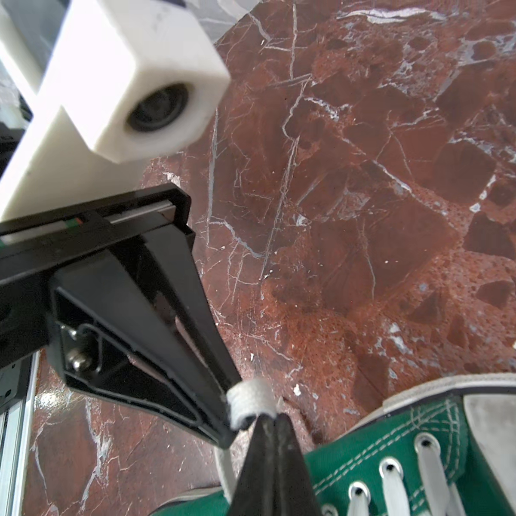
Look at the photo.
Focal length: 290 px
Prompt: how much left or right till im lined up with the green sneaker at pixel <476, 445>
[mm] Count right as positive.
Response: 83

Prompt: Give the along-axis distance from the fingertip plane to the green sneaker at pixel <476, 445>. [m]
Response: 0.009

